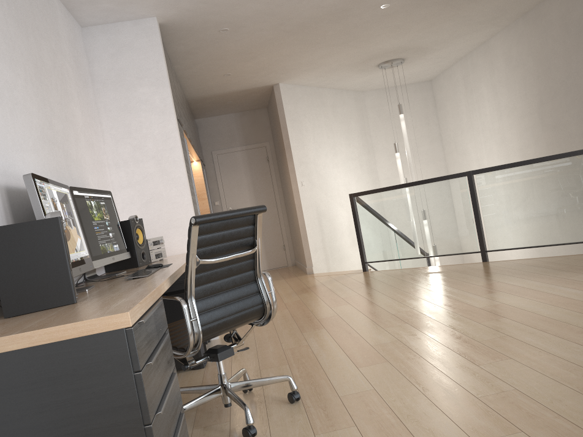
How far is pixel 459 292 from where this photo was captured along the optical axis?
4.56 metres

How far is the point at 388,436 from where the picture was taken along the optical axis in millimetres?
2131

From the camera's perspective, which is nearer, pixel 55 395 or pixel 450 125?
pixel 55 395

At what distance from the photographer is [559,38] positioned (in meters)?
5.85

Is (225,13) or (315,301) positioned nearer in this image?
(225,13)

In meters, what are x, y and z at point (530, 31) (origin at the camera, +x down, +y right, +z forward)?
(-2.18, 2.79, 6.34)

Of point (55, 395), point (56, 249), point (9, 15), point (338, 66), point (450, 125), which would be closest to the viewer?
point (55, 395)

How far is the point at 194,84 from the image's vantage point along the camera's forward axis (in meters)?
6.82

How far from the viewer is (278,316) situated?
16.3ft

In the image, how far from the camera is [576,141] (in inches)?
231

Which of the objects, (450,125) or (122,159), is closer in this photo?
(122,159)

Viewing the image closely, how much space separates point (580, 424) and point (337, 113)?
23.3ft

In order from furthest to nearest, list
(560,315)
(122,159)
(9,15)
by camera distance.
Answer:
(122,159)
(560,315)
(9,15)

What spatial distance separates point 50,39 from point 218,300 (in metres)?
2.13

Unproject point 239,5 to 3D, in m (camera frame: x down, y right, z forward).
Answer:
(-1.78, -0.43, 4.55)

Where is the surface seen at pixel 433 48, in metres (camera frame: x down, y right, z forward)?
(-2.25, 1.88, 7.20)

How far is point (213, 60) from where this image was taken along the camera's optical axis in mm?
5967

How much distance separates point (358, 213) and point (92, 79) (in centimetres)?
367

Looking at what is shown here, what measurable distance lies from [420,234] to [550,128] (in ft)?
6.35

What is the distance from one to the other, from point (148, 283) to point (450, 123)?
764cm

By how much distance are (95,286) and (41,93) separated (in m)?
1.19

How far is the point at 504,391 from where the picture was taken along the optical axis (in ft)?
7.71

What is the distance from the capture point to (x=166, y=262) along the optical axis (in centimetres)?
361
